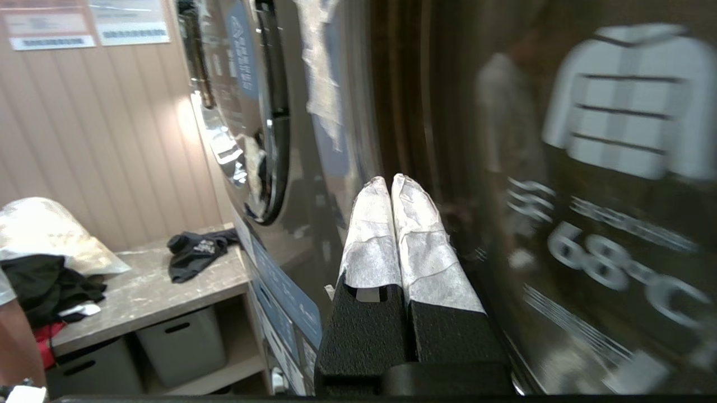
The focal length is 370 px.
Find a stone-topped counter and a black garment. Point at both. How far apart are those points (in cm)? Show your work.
Stone-topped counter: pixel (145, 297), depth ≈ 114.1 cm
Black garment: pixel (196, 252), depth ≈ 125.3 cm
Offset across the image ≈ 17.0 cm
Depth offset = 125.3 - 114.1 = 11.2 cm
Distance = sqrt(offset across the image^2 + depth offset^2) = sqrt(17.0^2 + 11.2^2) = 20.4 cm
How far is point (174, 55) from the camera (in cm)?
126.4
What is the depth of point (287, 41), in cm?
34.5
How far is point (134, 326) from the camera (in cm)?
106.5
